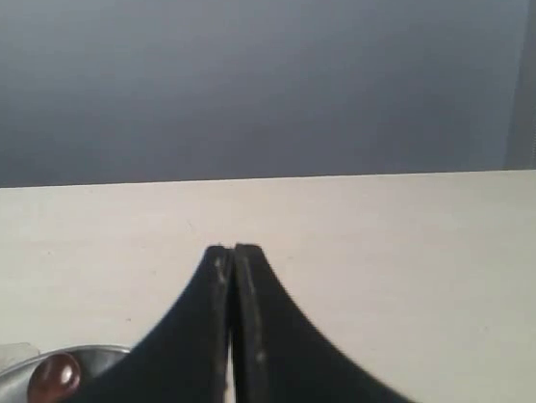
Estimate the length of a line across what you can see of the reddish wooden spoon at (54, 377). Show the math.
True span ≈ 3.9 cm
Opposite edges: (30, 377), (80, 377)
Span in the image = 80 − 30 = 50 px
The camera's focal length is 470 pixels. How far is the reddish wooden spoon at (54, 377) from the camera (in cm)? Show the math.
Distance from the camera = focal length × true span ÷ span in the image = 470 × 3.9 ÷ 50 = 36.7 cm
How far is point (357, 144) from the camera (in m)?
0.967
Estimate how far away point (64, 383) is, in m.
0.367
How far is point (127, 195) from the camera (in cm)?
69.2
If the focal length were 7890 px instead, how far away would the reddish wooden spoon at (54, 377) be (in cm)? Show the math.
Distance from the camera = focal length × true span ÷ span in the image = 7890 × 3.9 ÷ 50 = 615.4 cm
